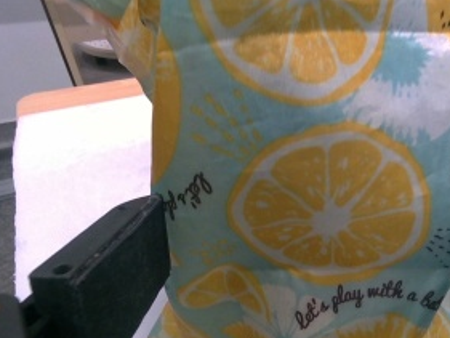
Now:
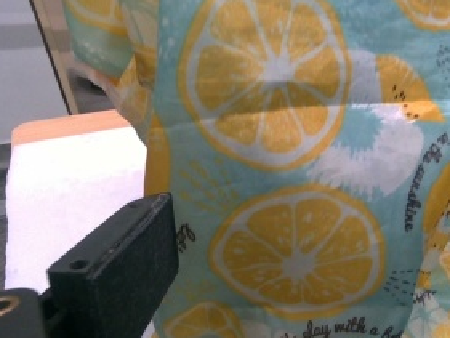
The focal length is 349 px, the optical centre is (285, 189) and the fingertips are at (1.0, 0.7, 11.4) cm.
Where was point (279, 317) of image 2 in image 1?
[305, 281]
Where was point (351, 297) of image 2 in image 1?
[388, 258]
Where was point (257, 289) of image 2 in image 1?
[281, 249]
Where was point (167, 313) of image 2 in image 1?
[181, 278]
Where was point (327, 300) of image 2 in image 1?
[361, 261]
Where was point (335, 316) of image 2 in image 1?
[369, 279]
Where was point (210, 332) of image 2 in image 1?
[229, 298]
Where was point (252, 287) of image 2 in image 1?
[276, 247]
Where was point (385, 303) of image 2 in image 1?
[426, 265]
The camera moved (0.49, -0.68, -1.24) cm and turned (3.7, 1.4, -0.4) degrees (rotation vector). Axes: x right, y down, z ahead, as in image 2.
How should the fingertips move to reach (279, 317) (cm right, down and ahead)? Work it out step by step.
In image 1: (305, 281)
Lens distortion: small
Without the rotation = (305, 281) rotated by (-3.7, -1.4, 0.4) degrees = (296, 306)
Disparity in x = 296 - 279 = 17 px
Pixels from centre = 296 - 285 = 11 px
Depth = (focal length * move right - pixels from centre * move ahead) / disparity = (349 * 0.49 - 11 * (-1.24)) / 17 = (171.01 - (-13.64)) / 17 = 184.65 / 17 = 10.9 cm
Right of the camera = (x - centre x) * depth / focal length = (279 - 285) * 10.9 / 349 = -0.2 cm
Down from the camera = (y - centre y) * depth / focal length = (317 - 189) * 10.9 / 349 = 4.0 cm
From the fingertips = (right, down, depth) - fingertips = (-0.2, 4.0, 10.9) - (1.0, 0.7, 11.4) = (-1.2, 3.3, -0.5) cm
Would closing now pinch that exact spot? no
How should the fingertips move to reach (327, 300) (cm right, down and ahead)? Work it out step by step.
In image 1: (361, 261)
Lens distortion: small
Without the rotation = (361, 261) rotated by (-3.7, -1.4, 0.4) degrees = (353, 285)
Disparity in x = 353 - 327 = 26 px
Pixels from centre = 353 - 285 = 68 px
Depth = (focal length * move right - pixels from centre * move ahead) / disparity = (349 * 0.49 - 68 * (-1.24)) / 26 = (171.01 - (-84.32)) / 26 = 255.33 / 26 = 9.8 cm
Right of the camera = (x - centre x) * depth / focal length = (327 - 285) * 9.8 / 349 = 1.2 cm
Down from the camera = (y - centre y) * depth / focal length = (300 - 189) * 9.8 / 349 = 3.1 cm
From the fingertips = (right, down, depth) - fingertips = (1.2, 3.1, 9.8) - (1.0, 0.7, 11.4) = (0.2, 2.4, -1.6) cm
Would closing now pinch that exact spot? no
